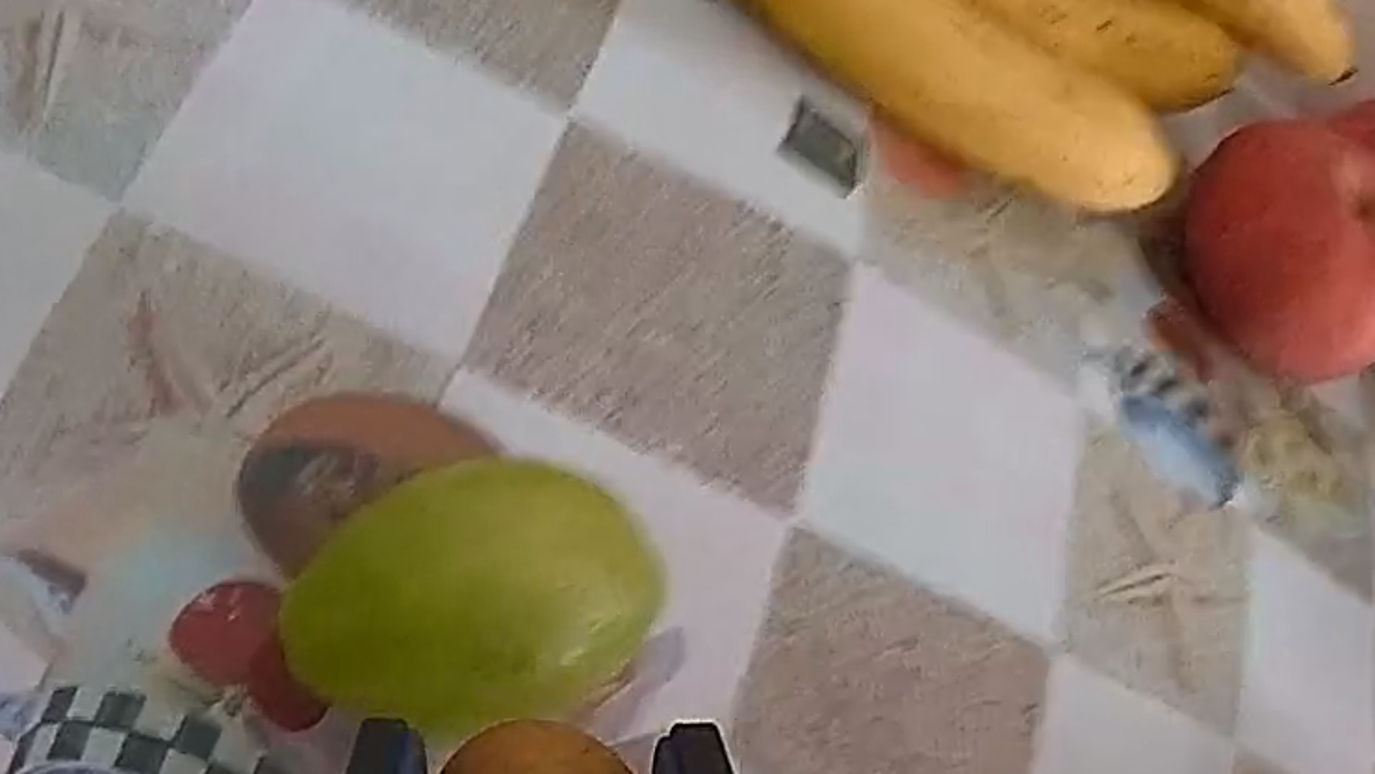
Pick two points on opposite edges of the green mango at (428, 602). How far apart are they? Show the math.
Real span ≈ 5.4 cm
Opposite edges: (279, 628), (660, 563)
Span in pixels = √((660 - 279)² + (628 - 563)²) = 387 px
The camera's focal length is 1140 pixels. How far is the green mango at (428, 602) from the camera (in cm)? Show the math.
Depth = focal length · real span / span in pixels = 1140 · 5.4 / 387 = 15.9 cm
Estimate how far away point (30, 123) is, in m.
0.187
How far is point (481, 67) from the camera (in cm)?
22.2
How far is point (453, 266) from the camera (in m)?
0.204
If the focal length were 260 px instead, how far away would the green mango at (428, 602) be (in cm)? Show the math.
Depth = focal length · real span / span in pixels = 260 · 5.4 / 387 = 3.6 cm
